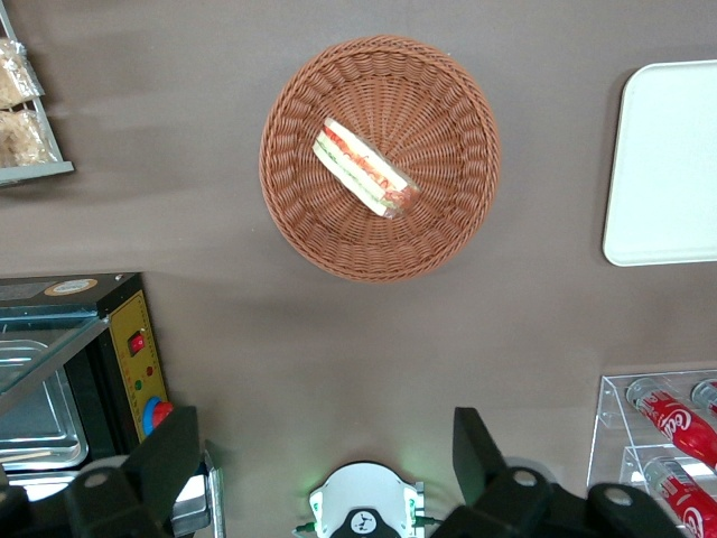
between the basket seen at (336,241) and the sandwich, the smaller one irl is the sandwich.
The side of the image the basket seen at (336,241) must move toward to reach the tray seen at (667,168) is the right.
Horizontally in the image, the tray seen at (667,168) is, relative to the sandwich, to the right.
